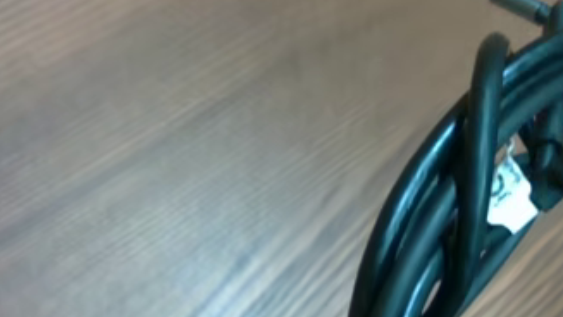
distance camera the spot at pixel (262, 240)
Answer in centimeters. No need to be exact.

35 cm

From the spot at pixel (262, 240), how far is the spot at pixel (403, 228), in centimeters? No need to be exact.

26 cm

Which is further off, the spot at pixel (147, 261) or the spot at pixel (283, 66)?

The spot at pixel (283, 66)

